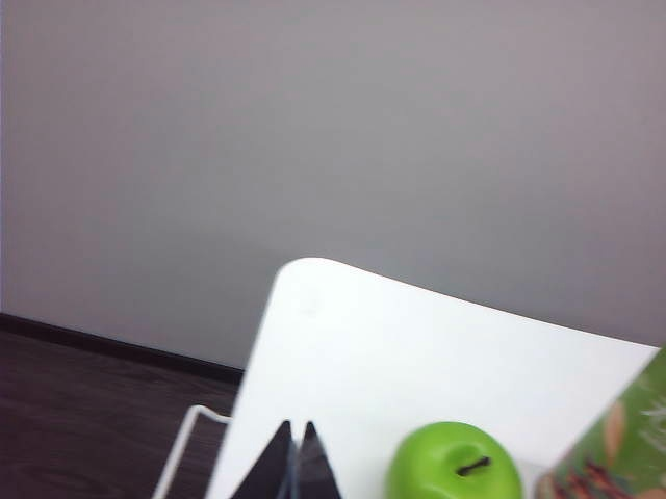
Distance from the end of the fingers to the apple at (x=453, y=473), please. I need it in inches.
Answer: Approximately 8.2 inches.
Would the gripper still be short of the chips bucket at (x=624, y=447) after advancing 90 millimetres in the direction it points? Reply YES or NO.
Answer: YES
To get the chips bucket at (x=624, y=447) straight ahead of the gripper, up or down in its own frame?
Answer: It's down.
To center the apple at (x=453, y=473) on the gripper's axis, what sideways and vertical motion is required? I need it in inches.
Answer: The gripper should go 2.8 inches right and 6.3 inches down.
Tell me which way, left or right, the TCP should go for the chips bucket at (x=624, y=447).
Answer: Confirmed: right.
